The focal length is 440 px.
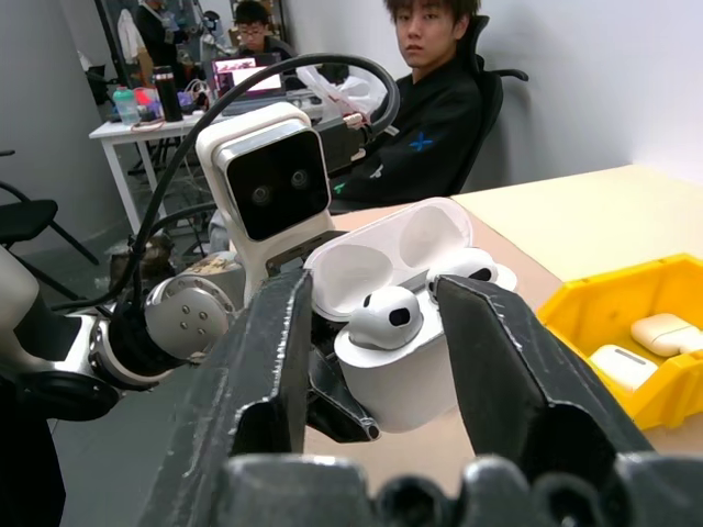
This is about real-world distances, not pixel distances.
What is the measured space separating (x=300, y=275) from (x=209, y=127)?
0.102 metres

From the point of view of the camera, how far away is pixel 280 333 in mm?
66

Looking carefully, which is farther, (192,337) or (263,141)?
(192,337)

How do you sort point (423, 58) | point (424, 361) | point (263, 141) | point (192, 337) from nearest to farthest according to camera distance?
1. point (424, 361)
2. point (263, 141)
3. point (192, 337)
4. point (423, 58)

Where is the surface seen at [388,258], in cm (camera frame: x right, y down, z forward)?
(1.5, -0.1, 15.4)

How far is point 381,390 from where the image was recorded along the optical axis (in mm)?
120

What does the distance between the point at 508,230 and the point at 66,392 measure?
56.9 cm

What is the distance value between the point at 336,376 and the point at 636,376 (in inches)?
12.06

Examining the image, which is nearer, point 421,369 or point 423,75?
point 421,369

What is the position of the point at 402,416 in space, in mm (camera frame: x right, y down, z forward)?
(16, 45, 127)

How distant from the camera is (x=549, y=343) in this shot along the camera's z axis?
0.067 meters

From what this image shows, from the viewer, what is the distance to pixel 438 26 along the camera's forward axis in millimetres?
988

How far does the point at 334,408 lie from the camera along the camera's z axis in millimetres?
123

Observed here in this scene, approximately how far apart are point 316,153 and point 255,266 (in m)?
0.055

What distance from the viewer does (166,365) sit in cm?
29.8

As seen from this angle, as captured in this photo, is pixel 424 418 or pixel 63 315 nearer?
pixel 424 418

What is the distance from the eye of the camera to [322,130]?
0.185 meters

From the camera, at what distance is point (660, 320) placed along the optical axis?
1.269 ft

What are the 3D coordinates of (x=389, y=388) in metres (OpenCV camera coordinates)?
(0.012, 0.035, 0.119)

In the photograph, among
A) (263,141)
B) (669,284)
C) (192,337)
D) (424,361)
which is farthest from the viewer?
(669,284)

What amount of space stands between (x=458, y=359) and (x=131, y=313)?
256 mm

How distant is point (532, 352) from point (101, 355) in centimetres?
30.2

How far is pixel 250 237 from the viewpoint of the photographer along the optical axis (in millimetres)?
177
